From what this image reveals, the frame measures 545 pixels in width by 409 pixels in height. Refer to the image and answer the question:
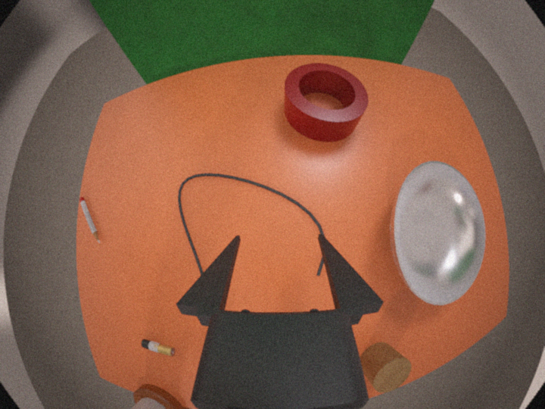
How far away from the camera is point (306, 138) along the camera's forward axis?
0.260m

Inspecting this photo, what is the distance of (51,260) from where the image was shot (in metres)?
0.975

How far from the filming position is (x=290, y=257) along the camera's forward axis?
0.744ft

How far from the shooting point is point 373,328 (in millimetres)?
201

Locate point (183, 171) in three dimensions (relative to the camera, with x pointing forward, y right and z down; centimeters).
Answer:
(25.7, -12.2, -4.5)

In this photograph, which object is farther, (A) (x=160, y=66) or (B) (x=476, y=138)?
(A) (x=160, y=66)

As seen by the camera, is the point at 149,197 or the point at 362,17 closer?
the point at 149,197

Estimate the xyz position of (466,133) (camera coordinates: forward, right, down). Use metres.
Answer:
(0.261, 0.401, -0.146)

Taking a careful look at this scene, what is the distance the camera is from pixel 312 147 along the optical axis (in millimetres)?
257

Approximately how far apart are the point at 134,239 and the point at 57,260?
1859 mm

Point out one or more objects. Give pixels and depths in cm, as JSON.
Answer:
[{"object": "battery", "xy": [158, 348], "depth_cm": 19.0}, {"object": "cylinder", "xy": [384, 366], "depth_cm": 14.2}, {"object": "bowl", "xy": [437, 232], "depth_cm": 21.9}, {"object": "pencil", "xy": [88, 218], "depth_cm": 23.8}]

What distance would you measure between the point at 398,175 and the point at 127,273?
1.348 feet

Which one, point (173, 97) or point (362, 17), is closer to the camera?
point (173, 97)

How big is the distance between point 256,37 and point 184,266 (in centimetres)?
56.3

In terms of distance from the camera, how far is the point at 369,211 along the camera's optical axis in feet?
0.771

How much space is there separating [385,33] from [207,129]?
1.921 ft

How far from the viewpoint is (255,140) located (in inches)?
10.33

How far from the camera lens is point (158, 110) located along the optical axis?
0.287 m
